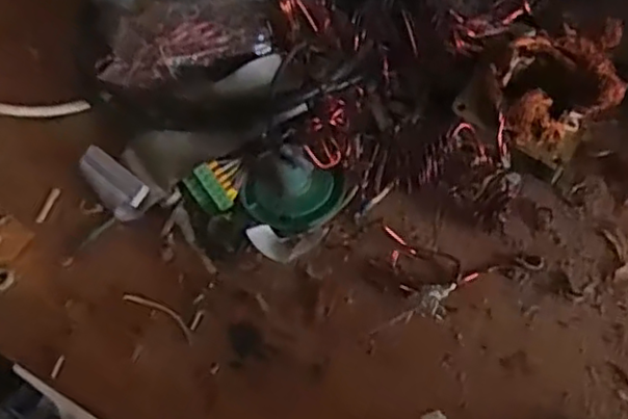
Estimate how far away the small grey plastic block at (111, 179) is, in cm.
43.8
